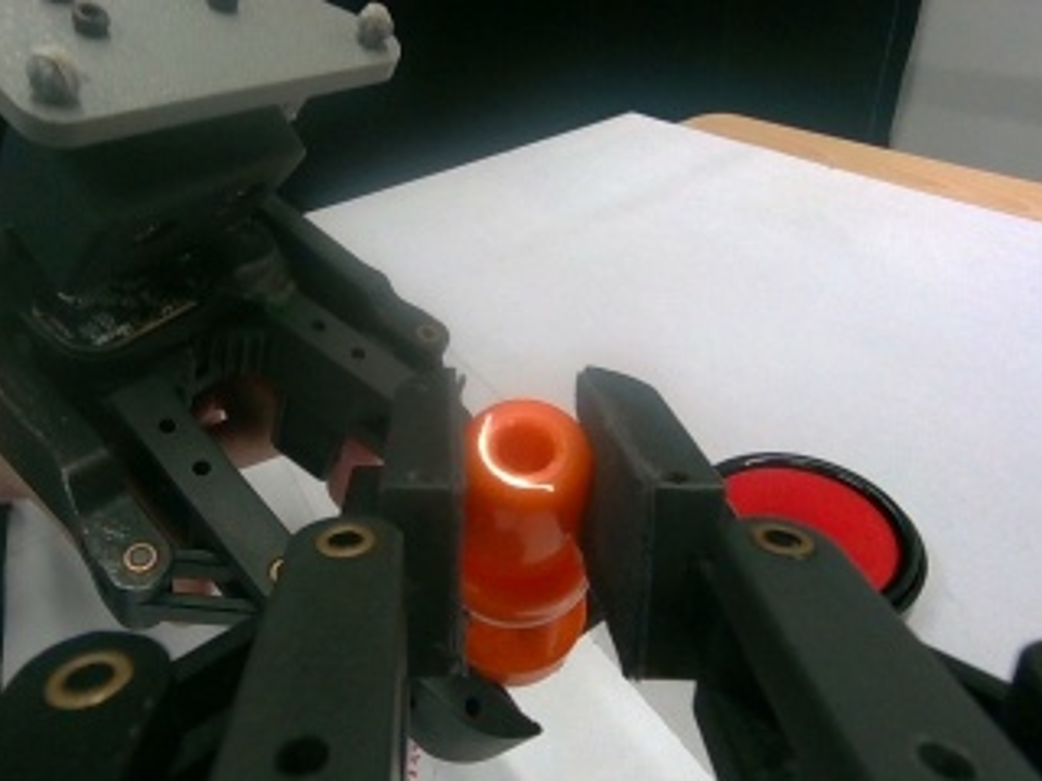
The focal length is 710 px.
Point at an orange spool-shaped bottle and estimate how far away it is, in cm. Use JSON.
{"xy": [529, 460], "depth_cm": 9.5}
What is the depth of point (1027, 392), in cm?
25.9
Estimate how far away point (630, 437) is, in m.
0.084
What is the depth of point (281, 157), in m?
0.113
